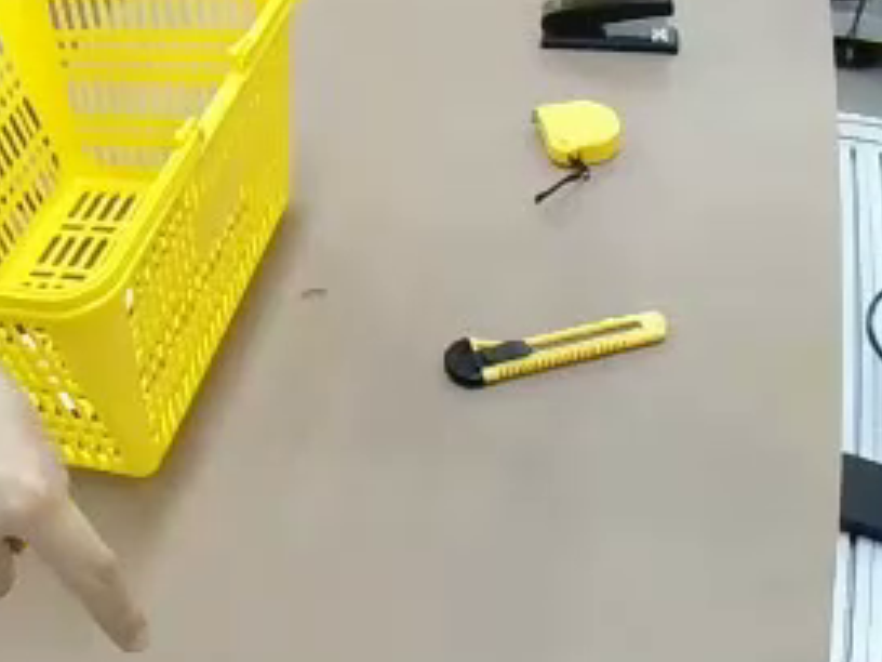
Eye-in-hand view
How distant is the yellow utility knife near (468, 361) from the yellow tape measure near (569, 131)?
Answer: 0.236 m
